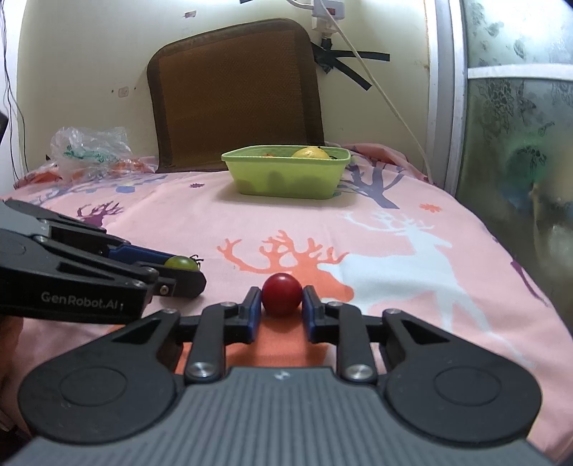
Looking at this photo, would you say the point at x=381, y=218 is nearer to the camera than the point at x=510, y=205? Yes or no?
yes

Depth check: which is nearer the camera, the tub at x=287, y=176 or the pink cloth at x=215, y=222? Use a full sentence.
In the comparison between the tub at x=287, y=176 and the pink cloth at x=215, y=222, the closer to the camera is the pink cloth.

Need to know if the point at x=240, y=214 is further from the camera than the point at x=370, y=120. Yes or no?
no

